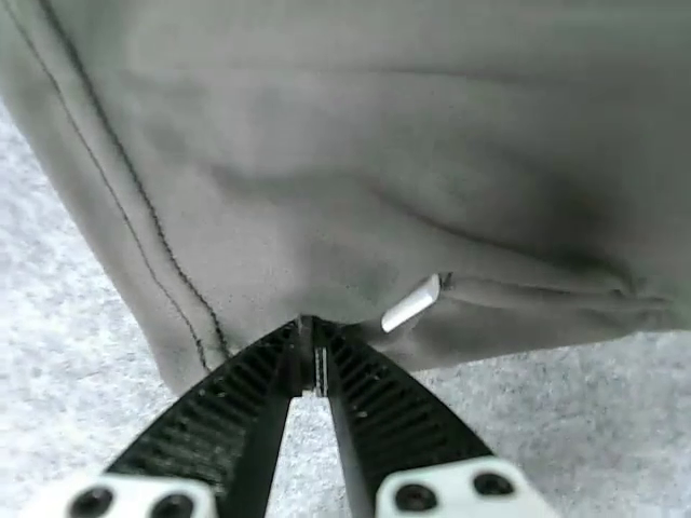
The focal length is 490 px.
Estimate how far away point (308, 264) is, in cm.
14.2
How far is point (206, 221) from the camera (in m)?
0.14
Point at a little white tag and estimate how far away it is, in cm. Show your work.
Location: (410, 305)
Edges: (382, 329), (442, 282)
Span in pixels = √((442 - 382)² + (329 - 282)²) = 76 px
True span ≈ 2.2 cm
Depth = focal length × true span / span in pixels = 490 × 2.2 / 76 = 14.2 cm
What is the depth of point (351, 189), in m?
0.14
